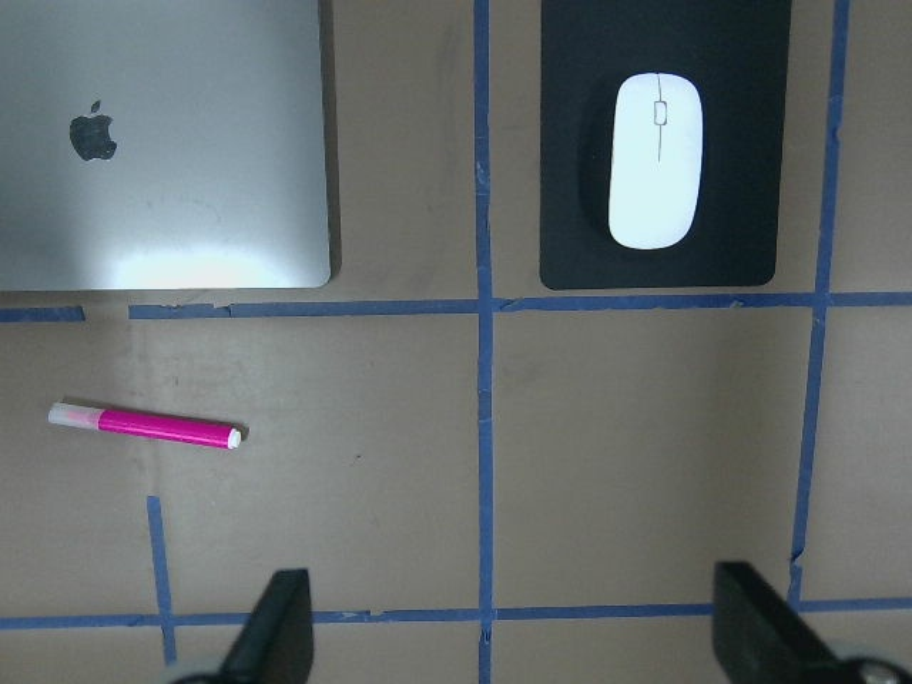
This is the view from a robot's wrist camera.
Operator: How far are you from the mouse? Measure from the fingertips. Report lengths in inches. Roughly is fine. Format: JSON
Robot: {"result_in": 13}
